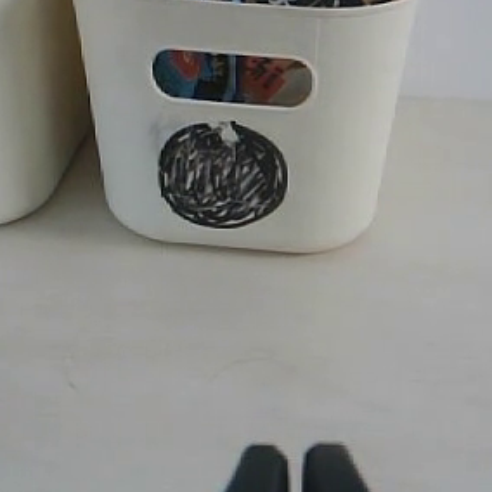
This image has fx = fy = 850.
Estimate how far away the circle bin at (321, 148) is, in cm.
42.5
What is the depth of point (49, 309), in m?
0.428
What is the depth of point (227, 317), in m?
0.429
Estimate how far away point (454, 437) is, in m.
0.371
